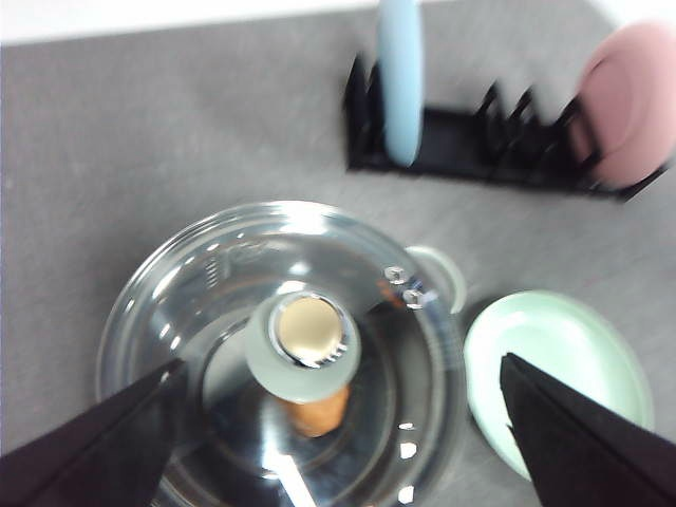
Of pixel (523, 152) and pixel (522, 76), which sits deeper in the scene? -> pixel (522, 76)
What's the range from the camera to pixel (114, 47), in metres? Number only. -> 0.609
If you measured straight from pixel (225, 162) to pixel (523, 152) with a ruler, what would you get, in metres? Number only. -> 0.386
